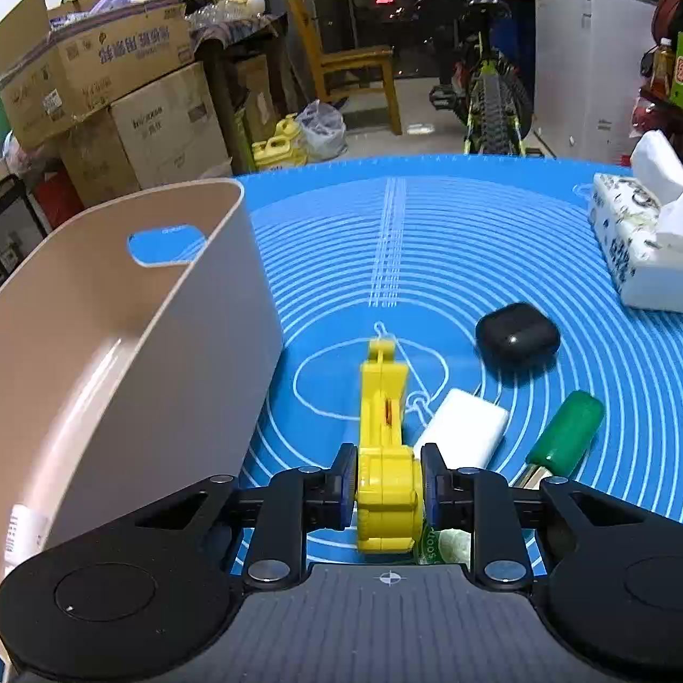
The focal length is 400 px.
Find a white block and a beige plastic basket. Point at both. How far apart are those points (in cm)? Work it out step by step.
White block: pixel (465, 428), depth ≈ 19.6 cm
Beige plastic basket: pixel (124, 329), depth ≈ 29.4 cm
Difference across the image ≈ 27.6 cm
Depth difference = 29.4 - 19.6 = 9.8 cm
Total distance = sqrt(difference across the image^2 + depth difference^2) = sqrt(27.6^2 + 9.8^2) = 29.3 cm
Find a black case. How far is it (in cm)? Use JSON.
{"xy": [516, 337], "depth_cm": 22.9}
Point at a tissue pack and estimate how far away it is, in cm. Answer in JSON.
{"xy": [656, 248], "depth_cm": 22.9}
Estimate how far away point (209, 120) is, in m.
0.919
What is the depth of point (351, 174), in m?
0.444
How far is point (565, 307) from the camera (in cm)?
27.2
